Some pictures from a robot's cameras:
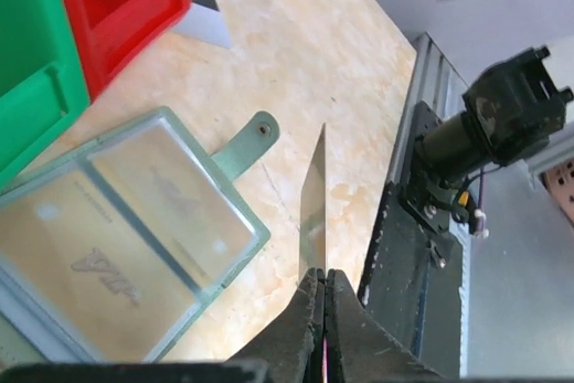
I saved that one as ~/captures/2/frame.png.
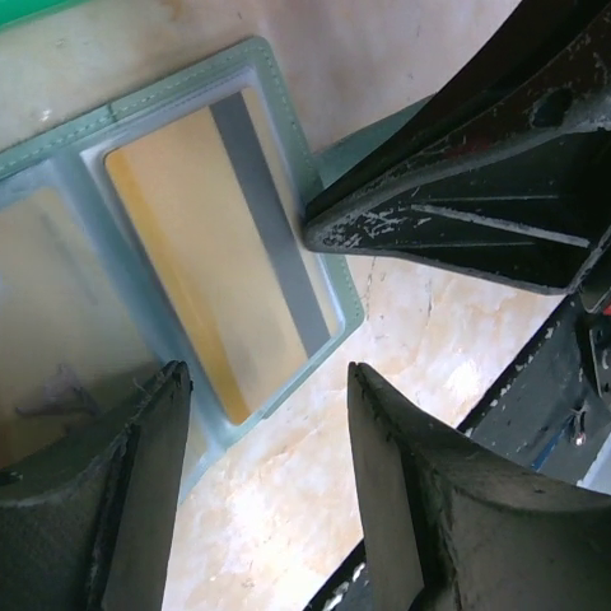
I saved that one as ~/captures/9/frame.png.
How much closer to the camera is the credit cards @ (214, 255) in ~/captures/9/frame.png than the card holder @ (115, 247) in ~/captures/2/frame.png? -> 6.6 cm.
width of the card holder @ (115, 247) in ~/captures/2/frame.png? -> 10.0 cm.
